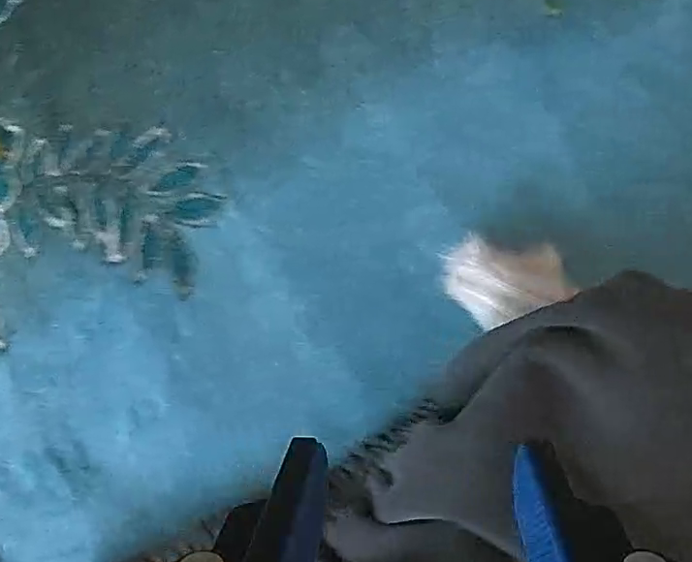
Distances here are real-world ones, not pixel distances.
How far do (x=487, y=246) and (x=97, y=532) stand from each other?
0.755 ft

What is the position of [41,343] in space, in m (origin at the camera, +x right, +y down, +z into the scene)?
(-0.141, 0.027, 0.247)

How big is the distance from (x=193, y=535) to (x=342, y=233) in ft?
0.518

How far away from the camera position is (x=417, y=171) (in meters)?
0.278

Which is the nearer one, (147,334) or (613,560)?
(613,560)

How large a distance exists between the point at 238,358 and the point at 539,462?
17.9 cm

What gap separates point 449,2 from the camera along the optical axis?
0.284m

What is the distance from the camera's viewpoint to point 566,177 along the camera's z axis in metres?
0.291

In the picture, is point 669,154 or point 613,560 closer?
point 613,560

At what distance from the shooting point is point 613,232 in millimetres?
294

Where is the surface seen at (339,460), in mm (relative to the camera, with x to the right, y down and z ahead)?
(-4, 83, 268)

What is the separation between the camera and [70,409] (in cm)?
24.9

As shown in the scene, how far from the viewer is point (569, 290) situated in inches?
10.74

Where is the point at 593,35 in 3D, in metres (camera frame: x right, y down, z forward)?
(0.136, -0.141, 0.297)

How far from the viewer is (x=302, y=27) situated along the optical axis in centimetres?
27.2

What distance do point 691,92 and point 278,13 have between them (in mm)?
245

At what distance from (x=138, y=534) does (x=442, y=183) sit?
22.2 cm

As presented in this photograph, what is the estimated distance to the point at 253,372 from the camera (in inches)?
10.38

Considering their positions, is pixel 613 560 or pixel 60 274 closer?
pixel 613 560

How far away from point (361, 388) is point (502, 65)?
0.178 meters

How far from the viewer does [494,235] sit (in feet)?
0.929
